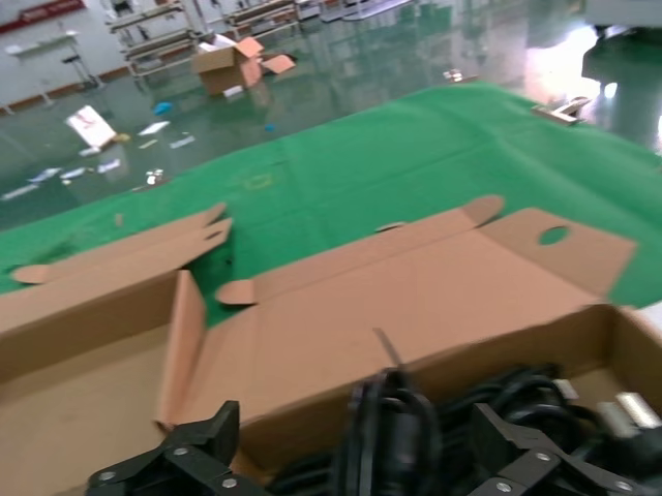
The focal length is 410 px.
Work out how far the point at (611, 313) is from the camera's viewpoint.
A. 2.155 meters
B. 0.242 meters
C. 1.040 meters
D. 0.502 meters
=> B.
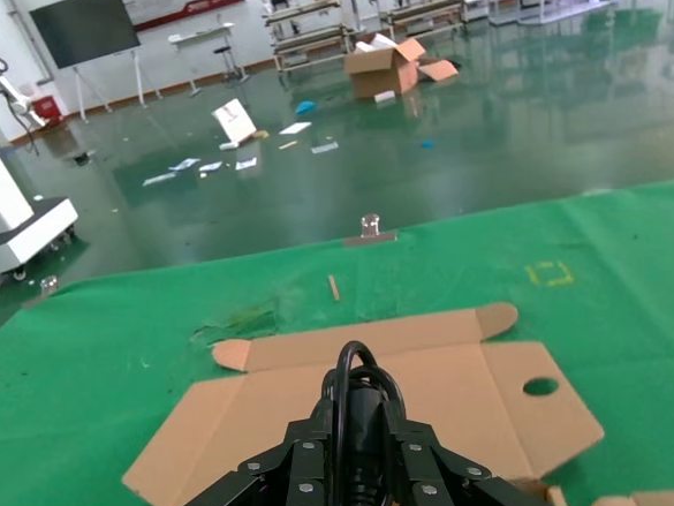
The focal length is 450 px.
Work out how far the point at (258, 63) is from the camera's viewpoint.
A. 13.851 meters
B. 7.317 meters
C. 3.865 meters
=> B.
